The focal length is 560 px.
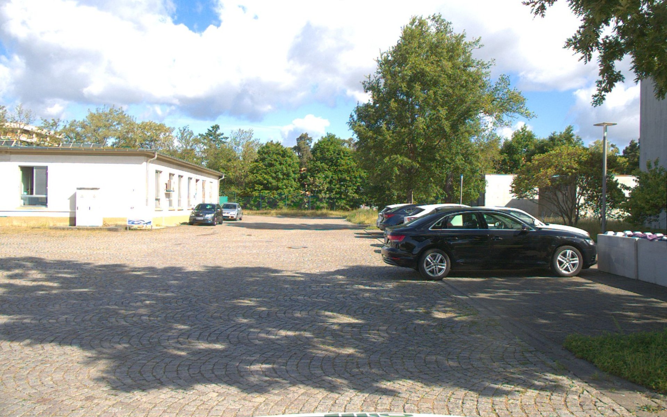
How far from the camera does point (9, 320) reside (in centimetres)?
832

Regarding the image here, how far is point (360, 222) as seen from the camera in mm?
42831

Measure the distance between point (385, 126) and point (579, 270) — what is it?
23.4m

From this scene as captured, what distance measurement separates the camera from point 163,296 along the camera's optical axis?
412 inches

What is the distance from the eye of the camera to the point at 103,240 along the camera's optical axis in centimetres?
2492

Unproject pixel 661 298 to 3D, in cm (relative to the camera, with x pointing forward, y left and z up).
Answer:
(923, -530, -146)

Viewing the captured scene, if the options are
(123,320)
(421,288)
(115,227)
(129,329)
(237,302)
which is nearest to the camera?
(129,329)

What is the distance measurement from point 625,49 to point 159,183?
31.5 metres

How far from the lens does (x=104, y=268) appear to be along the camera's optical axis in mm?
15702

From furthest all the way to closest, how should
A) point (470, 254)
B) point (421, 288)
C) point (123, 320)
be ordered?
point (470, 254) → point (421, 288) → point (123, 320)

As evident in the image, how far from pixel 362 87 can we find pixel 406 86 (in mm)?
3655

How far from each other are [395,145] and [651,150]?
1345 cm

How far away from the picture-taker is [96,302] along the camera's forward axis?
9976 millimetres

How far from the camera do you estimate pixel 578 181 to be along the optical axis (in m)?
24.2

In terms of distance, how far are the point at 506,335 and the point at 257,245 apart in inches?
655

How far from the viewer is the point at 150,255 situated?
63.4ft

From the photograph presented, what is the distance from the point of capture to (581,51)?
23.6ft

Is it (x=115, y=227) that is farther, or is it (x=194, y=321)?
(x=115, y=227)

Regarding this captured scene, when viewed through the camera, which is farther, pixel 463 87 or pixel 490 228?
pixel 463 87

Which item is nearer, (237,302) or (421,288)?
(237,302)

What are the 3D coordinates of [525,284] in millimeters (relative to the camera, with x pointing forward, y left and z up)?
(10980, -3657, -1472)

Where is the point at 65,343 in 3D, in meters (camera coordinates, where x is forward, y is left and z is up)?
(6.74, 3.29, -1.59)

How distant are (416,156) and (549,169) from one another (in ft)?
28.1
